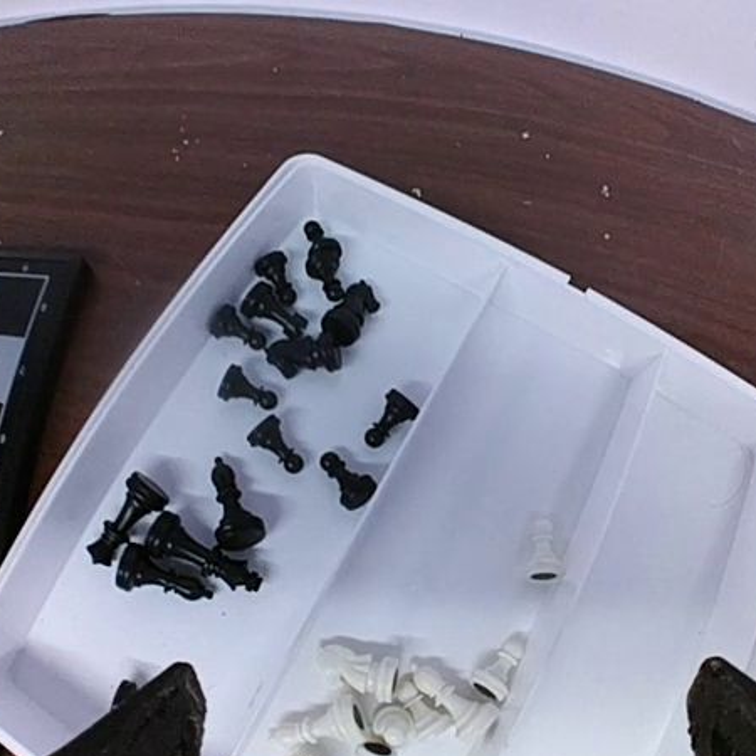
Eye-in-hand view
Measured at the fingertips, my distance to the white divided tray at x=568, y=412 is 17.5 centimeters.
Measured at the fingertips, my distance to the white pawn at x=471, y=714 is 11.2 centimeters.
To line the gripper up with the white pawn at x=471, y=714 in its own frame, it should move 0.9 centimeters right and 9.3 centimeters down.
